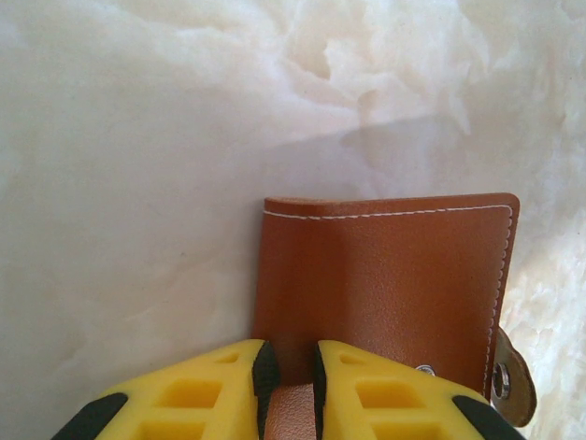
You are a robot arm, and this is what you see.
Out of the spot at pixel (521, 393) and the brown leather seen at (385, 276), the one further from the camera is the spot at pixel (521, 393).
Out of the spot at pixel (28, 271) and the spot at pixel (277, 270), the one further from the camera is the spot at pixel (277, 270).
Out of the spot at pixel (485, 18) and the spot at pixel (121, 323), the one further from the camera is the spot at pixel (485, 18).
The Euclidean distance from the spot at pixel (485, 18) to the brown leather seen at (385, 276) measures 106 mm.
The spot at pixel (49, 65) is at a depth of 62 mm.
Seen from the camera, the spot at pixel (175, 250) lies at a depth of 80 mm.
